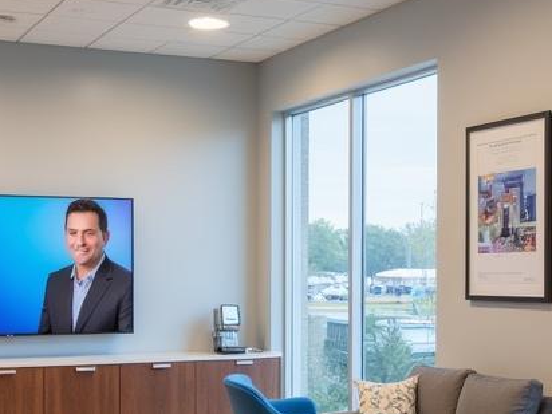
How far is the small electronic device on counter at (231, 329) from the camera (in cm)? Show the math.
Endpoints: (225, 304), (230, 354)
Actual size ≈ 40.1 cm
Size in the image = √((230 - 225)² + (354 - 304)²) = 50 px
Focal length ≈ 1140 px
Distance = focal length × actual size / size in the image = 1140 × 40.1 / 50 = 914.3 cm
